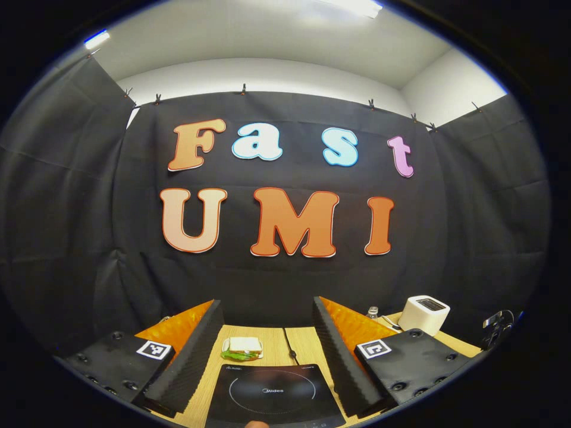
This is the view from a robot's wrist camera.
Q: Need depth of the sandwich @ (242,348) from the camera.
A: I'd estimate 18.5in.
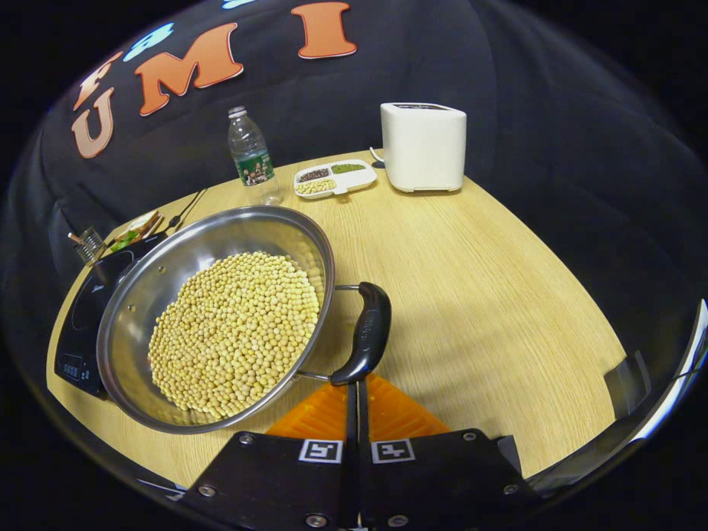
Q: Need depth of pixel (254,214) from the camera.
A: I'd estimate 11.0in.
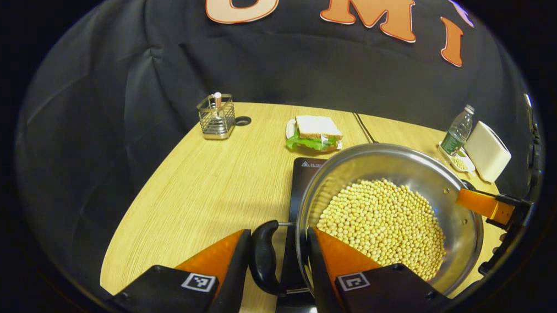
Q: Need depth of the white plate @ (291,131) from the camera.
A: I'd estimate 18.9in.
